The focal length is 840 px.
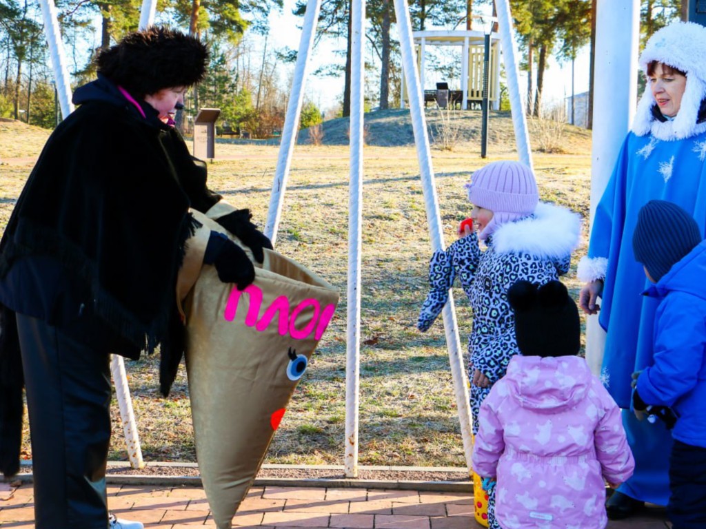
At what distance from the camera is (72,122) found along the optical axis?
97.0 inches

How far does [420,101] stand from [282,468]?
1.60m

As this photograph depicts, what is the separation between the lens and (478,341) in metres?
2.75

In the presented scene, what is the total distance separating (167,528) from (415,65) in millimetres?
1936

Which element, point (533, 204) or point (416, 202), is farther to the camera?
point (416, 202)

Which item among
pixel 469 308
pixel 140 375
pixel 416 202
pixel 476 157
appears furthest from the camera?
pixel 476 157

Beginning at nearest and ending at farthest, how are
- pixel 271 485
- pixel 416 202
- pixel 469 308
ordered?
pixel 271 485 < pixel 469 308 < pixel 416 202

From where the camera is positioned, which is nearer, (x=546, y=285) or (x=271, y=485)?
(x=546, y=285)

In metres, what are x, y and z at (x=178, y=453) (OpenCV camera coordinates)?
(-0.79, 0.86, 3.84)

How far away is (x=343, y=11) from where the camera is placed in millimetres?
27484

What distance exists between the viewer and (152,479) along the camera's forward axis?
3342mm

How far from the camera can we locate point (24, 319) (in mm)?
2514

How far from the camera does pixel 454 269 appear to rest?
2.82 metres

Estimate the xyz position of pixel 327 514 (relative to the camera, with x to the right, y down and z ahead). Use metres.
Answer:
(-0.09, 0.91, 3.05)

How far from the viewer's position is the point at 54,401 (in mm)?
2484

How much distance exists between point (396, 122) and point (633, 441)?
58.7 ft

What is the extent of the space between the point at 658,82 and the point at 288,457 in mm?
2213

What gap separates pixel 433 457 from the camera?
12.5 ft

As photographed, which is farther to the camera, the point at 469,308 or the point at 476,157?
the point at 476,157

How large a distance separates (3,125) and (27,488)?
54.0 ft

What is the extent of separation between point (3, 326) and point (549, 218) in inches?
69.7

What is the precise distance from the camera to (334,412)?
4473mm

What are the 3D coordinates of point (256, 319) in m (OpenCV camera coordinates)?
(-0.30, 0.17, 2.60)
